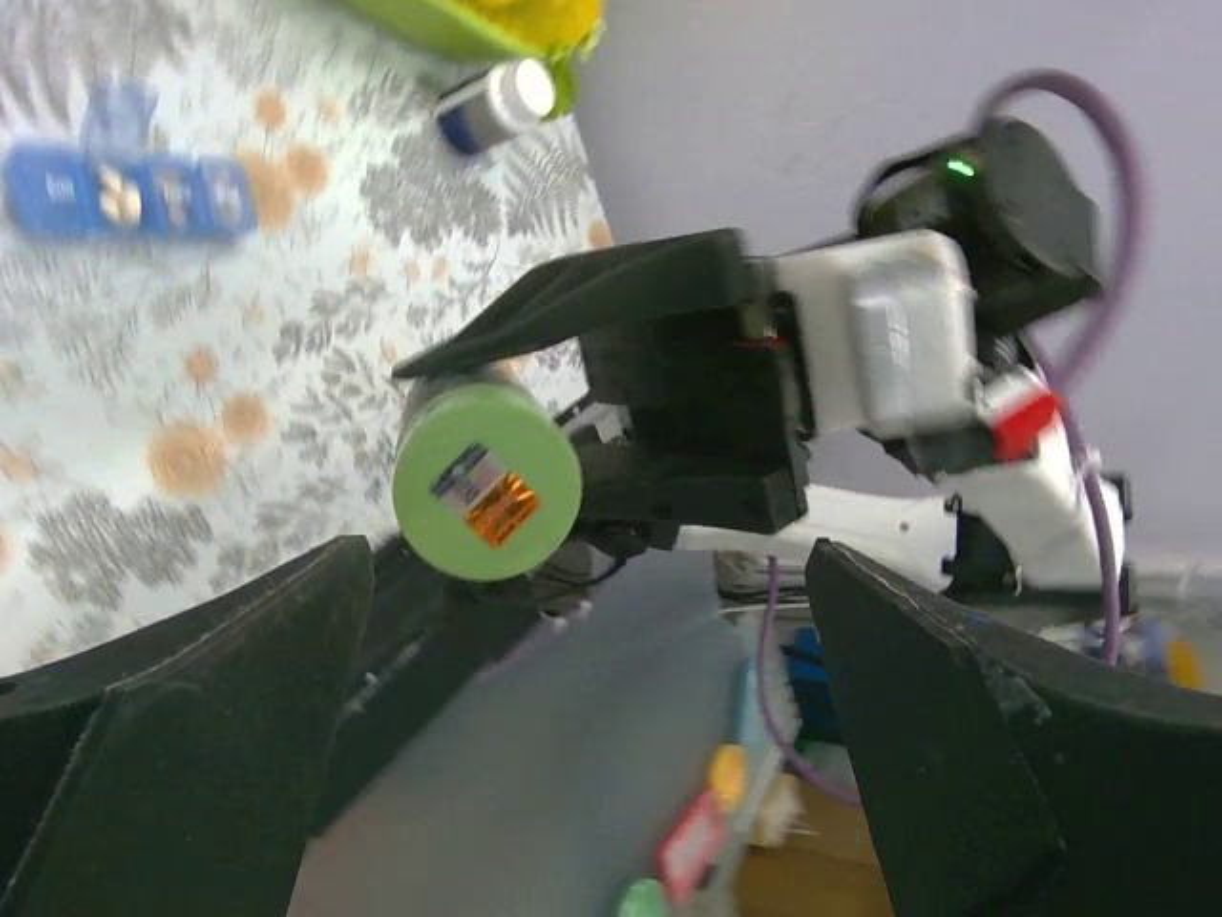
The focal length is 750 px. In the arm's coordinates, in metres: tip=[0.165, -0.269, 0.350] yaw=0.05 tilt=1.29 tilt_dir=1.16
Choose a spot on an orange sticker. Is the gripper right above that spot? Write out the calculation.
Orange sticker: pixel (493, 495)
Where the gripper would land: left of the image
Offset right in the image ≈ 0.024 m
Offset up in the image ≈ 0.017 m
Image right, in the arm's axes = (cos(yaw), sin(yaw)) = (cos(0.05), sin(0.05)) = (0.999, 0.050)
Image up, in the arm's axes = (-sin(yaw), cos(yaw)) = (-0.050, 0.999)
Move = offset right × image right + offset up × image up = 0.024 × (0.999, 0.050) + 0.017 × (-0.050, 0.999) = (0.023, 0.018) m
New position = tip + move = (0.165, -0.269) + (0.023, 0.018) = (0.188, -0.251) m
Length of the move = √(0.023² + 0.018²) = 0.029 m
Lined up (within 0.02 m)? 0.029 ≥ 0.02, so no
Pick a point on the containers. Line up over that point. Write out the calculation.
Containers: pixel (125, 191)
Where the gripper would land: left of the image
Offset right in the image ≈ 0.034 m
Offset up in the image ≈ 0.190 m
Image right, in the arm's axes = (cos(yaw), sin(yaw)) = (cos(0.05), sin(0.05)) = (0.999, 0.050)
Image up, in the arm's axes = (-sin(yaw), cos(yaw)) = (-0.050, 0.999)
Move = offset right × image right + offset up × image up = 0.034 × (0.999, 0.050) + 0.190 × (-0.050, 0.999) = (0.024, 0.192) m
New position = tip + move = (0.165, -0.269) + (0.024, 0.192) = (0.189, -0.077) m
Length of the move = √(0.024² + 0.192²) = 0.193 m
Lined up to begin with (within 0.02 m)? 0.193 ≥ 0.02, so no
